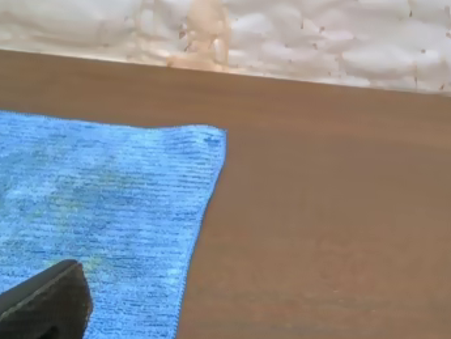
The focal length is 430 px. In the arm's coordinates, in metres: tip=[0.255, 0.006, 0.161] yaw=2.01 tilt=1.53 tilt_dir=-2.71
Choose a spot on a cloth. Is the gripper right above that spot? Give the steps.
Cloth: at (17, 191)
Going straight down, the gripper lands: below the picture
Offset right in the picture ≈ -0.217 m
Offset up in the picture ≈ 0.200 m
Picture right, in the arm's axes = (cos(yaw), sin(yaw)) = (cos(2.01), sin(2.01)) = (-0.425, 0.905)
Picture up, in the arm's axes = (-sin(yaw), cos(yaw)) = (-0.905, -0.425)
Move = offset right · picture right + offset up · picture up = -0.217 · (-0.425, 0.905) + 0.200 · (-0.905, -0.425) = (-0.089, -0.281) m
Goal = tip + move = (0.255, 0.006) + (-0.089, -0.281) = (0.166, -0.275) m
Distance to move = √((-0.089)² + (-0.281)²) = 0.295 m
Lined up (within 0.02 m)? 0.295 ≥ 0.02, so no
